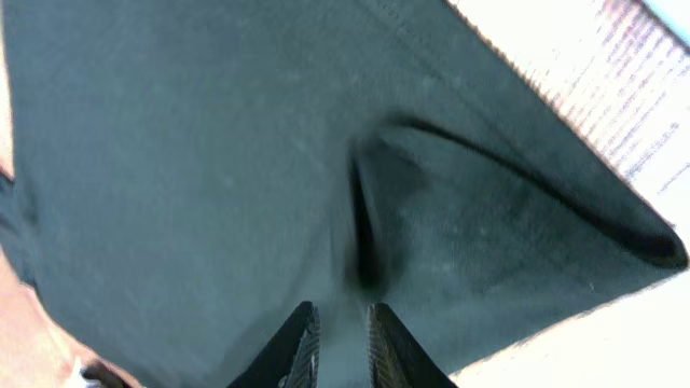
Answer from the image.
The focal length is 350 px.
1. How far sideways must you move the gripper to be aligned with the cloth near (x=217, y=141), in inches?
left: 2.6 in
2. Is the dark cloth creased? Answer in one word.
Yes
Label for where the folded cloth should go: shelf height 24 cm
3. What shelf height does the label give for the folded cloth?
24 cm
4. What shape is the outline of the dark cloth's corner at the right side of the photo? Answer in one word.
Pointed
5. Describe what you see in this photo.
A dark grey-green cloth with a few folds and creases lies spread over a pale surface. The black tips of a gripper point up from the bottom edge. A bit of something light blue shows in the top right corner, near some faint stripes.
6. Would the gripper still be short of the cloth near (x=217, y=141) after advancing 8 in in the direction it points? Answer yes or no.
no
